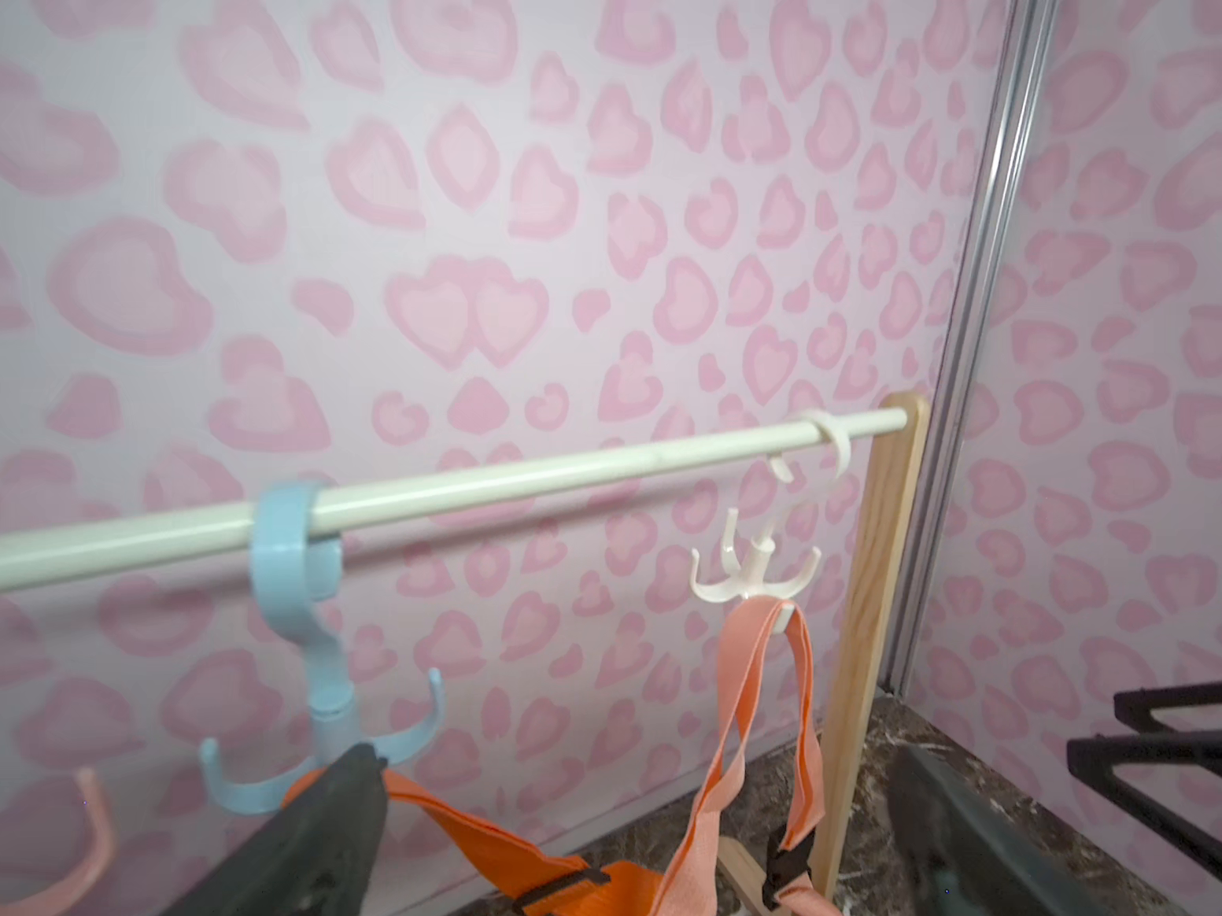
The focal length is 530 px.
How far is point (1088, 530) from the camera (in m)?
0.602
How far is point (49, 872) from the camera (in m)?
0.356
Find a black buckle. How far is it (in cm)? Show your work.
Location: (589, 873)
Edges: (513, 909), (602, 872)
Apparent size = √((602 - 513)² + (909 - 872)²) = 96 px
Actual size ≈ 4.5 cm
Depth = focal length × actual size / apparent size = 530 × 4.5 / 96 = 24.8 cm
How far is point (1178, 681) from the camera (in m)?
0.548
